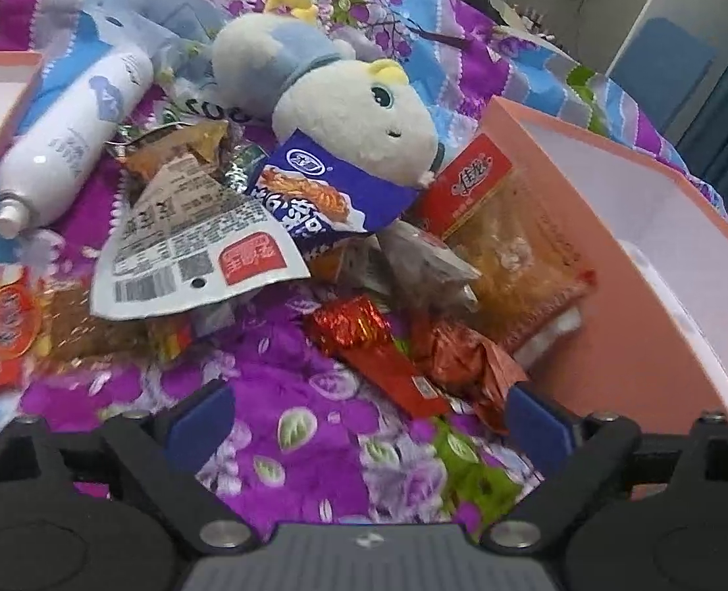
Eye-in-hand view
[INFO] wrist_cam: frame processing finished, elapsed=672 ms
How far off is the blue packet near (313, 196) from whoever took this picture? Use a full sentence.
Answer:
The blue packet near (313, 196) has a depth from the camera of 31.5 cm.
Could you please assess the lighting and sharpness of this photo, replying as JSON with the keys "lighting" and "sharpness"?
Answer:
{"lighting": "fairly even, with no harsh shadows", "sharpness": "slightly soft"}
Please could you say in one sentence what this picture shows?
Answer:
The picture shows a gripper in front of assorted wrapped packets, a soft toy and a white bottle on a colourful patterned fabric beside a pinkish-orange box.
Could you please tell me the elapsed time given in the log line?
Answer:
The elapsed time in the log line is 672 ms.
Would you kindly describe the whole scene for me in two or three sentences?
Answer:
A soft toy, a white bottle and a jumble of packaged items lie on a brightly patterned fabric with purple, blue and green areas. A pinkish-orange box with a pale interior stands on the right, and part of another box shows at the left edge. The dark jaws of a gripper reach in from the bottom of the view.
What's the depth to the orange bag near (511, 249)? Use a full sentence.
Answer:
Relative to the camera, the orange bag near (511, 249) sits at a depth of 33.4 cm.
